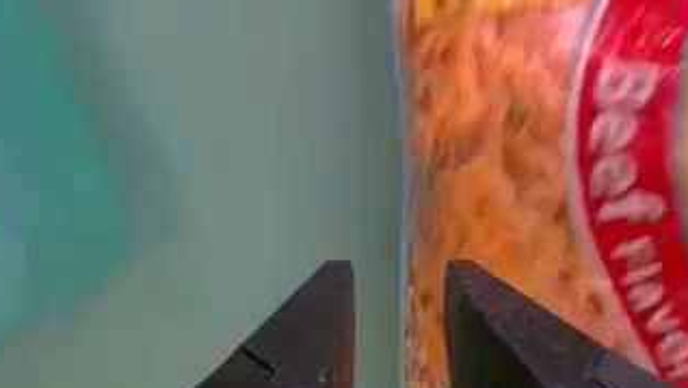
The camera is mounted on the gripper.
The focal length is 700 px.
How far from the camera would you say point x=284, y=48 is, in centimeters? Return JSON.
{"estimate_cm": 17.6}
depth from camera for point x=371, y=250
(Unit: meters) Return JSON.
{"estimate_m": 0.172}
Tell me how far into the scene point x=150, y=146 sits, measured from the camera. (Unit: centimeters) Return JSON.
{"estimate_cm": 19.0}
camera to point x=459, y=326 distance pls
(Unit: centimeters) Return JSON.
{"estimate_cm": 9.8}
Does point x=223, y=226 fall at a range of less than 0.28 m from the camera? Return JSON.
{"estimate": true}
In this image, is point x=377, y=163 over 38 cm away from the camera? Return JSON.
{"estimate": false}
